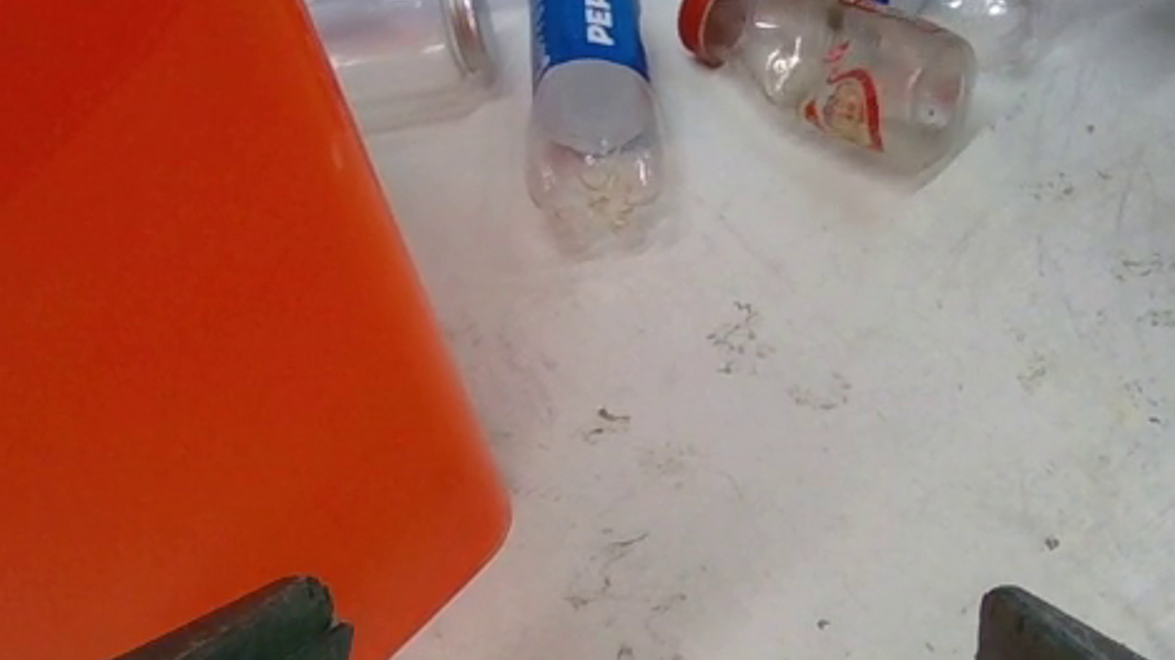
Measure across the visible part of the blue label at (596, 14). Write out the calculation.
True size ≈ 5.0 cm
Edges: (532, 19), (638, 11)
Size in pixels = √((638 - 532)² + (19 - 11)²) = 106 px
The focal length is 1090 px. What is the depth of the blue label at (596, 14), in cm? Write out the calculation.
Depth = focal length · true size / size in pixels = 1090 · 5.0 / 106 = 51.4 cm
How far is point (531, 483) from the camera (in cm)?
45.6
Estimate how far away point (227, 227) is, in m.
0.242
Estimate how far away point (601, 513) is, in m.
0.445
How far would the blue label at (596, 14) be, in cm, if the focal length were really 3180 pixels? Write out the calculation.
Depth = focal length · true size / size in pixels = 3180 · 5.0 / 106 = 150.0 cm
